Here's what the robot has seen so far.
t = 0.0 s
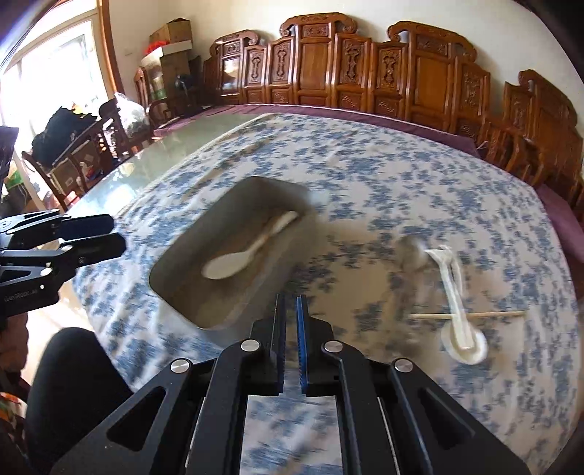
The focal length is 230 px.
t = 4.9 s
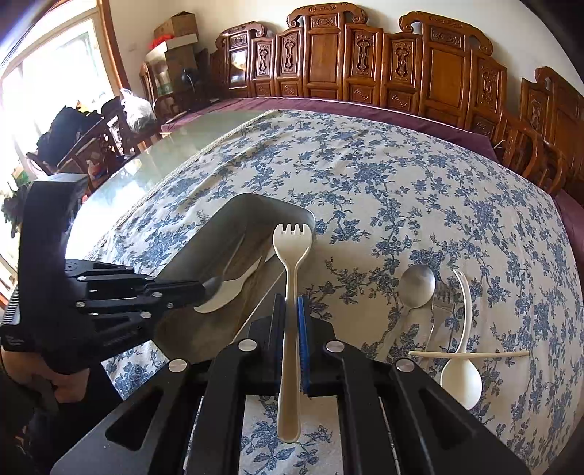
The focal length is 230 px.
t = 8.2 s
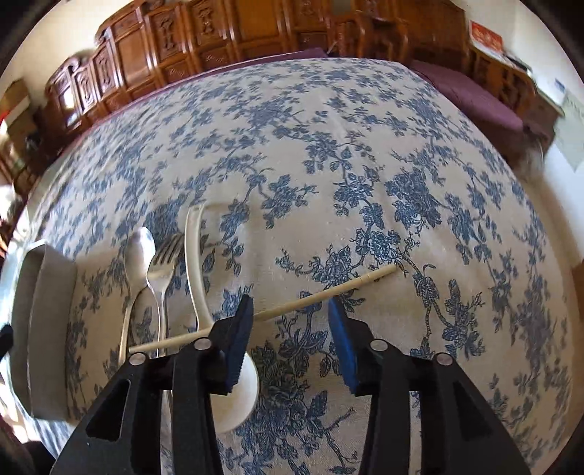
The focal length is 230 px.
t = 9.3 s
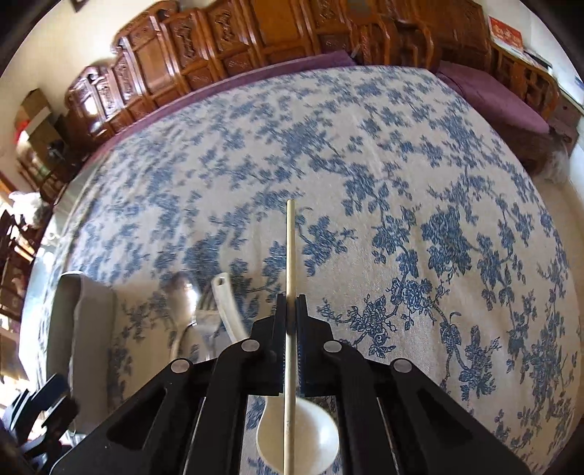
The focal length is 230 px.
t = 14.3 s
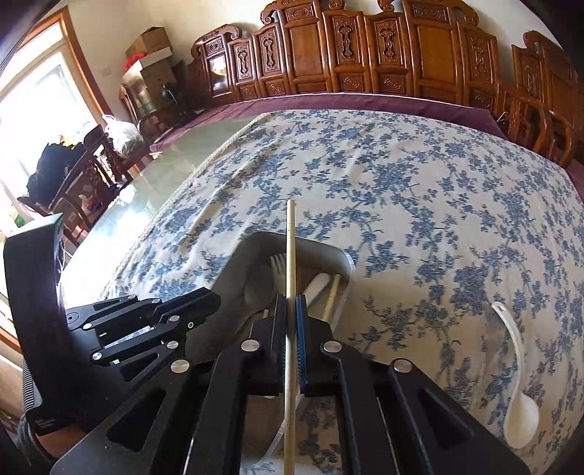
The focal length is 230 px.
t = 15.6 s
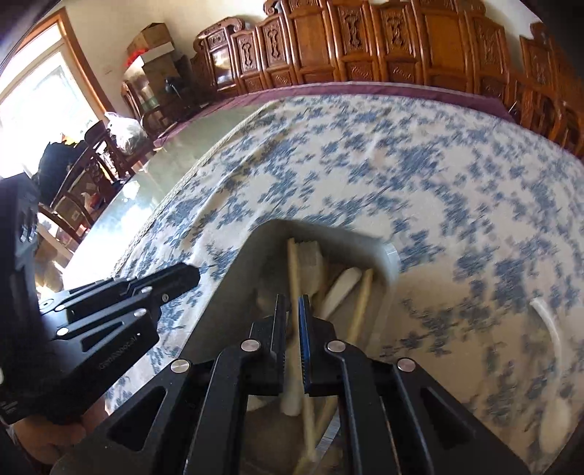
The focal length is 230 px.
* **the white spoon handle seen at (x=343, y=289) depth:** 19cm
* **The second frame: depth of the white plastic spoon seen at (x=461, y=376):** 14cm
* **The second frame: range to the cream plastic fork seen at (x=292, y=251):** 16cm
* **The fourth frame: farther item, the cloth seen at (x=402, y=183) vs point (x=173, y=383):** the cloth seen at (x=402, y=183)
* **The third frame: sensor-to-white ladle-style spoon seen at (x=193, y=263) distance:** 15cm
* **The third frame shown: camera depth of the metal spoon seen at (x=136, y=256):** 16cm
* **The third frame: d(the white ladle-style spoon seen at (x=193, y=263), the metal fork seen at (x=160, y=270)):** 3cm
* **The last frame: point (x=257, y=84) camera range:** 118cm
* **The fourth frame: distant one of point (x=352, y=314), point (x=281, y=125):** point (x=281, y=125)
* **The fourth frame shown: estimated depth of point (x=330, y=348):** 8cm
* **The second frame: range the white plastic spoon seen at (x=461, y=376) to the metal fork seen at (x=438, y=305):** 9cm
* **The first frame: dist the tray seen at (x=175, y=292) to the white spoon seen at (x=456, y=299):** 33cm
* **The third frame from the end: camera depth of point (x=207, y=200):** 25cm
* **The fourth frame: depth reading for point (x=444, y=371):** 12cm
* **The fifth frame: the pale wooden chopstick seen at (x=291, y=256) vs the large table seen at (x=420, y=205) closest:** the pale wooden chopstick
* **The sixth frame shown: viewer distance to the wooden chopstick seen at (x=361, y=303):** 18cm
